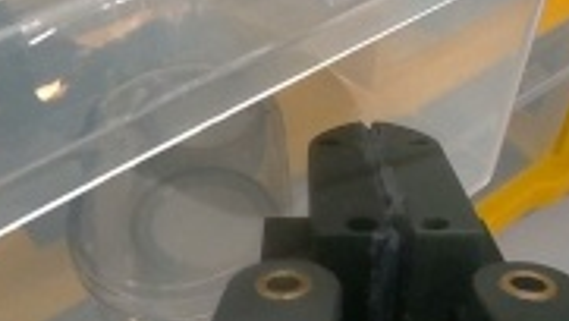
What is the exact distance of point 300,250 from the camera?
0.100 m

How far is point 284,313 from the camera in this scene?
3.06 inches

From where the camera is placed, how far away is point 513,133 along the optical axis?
264mm

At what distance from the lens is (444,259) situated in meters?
0.091

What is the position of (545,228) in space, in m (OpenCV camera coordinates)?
(0.116, 0.030, 0.297)

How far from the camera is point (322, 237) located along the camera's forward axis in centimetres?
9.3

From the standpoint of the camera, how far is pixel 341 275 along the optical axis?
9.3 cm

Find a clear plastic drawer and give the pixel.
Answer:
(174, 243)

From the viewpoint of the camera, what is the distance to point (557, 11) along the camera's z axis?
0.710ft

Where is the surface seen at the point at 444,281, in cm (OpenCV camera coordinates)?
(2.2, 1.6, 9.1)

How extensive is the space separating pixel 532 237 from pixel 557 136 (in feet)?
0.147

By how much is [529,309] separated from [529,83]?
15.7 centimetres

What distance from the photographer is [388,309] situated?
9.4 cm
